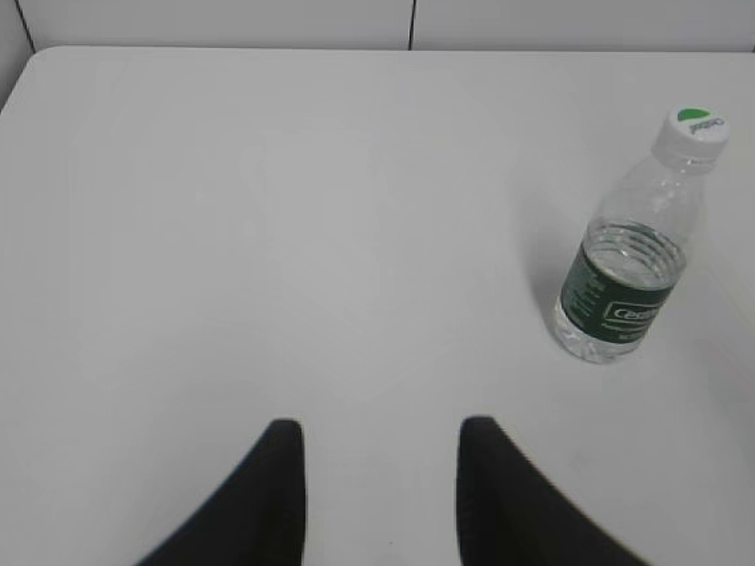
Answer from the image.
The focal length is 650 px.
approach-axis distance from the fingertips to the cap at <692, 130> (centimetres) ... 24.6
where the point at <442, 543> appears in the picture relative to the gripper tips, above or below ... below
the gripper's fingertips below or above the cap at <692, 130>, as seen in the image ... below
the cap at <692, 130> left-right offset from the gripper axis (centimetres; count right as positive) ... 16.3
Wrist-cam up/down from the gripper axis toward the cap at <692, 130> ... up
